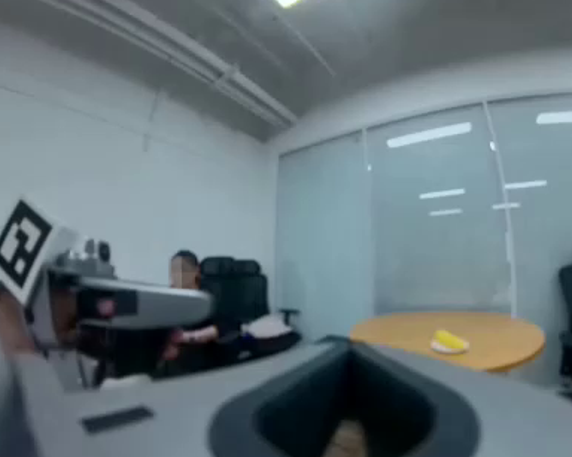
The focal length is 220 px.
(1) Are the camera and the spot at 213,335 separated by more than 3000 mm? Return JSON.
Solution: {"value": false}
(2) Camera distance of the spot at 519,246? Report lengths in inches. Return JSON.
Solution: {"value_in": 38.4}
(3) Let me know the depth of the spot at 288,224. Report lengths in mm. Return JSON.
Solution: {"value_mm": 2426}
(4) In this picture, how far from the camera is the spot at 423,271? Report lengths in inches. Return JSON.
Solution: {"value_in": 56.3}
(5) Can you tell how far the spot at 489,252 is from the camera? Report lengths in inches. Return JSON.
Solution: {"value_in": 44.1}
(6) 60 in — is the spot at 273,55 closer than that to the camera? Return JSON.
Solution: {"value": false}
